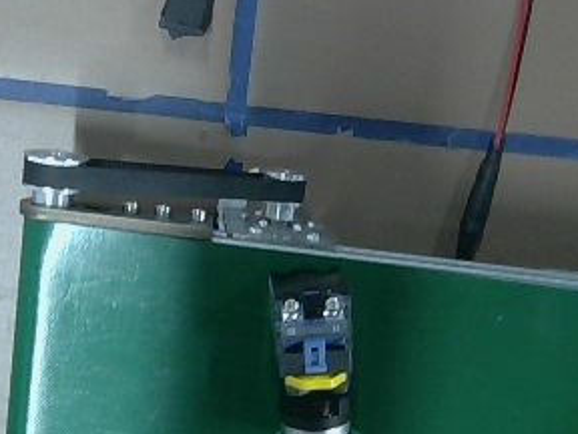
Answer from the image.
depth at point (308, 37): 0.45 m
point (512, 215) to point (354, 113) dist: 0.09 m
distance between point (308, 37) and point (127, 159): 0.10 m
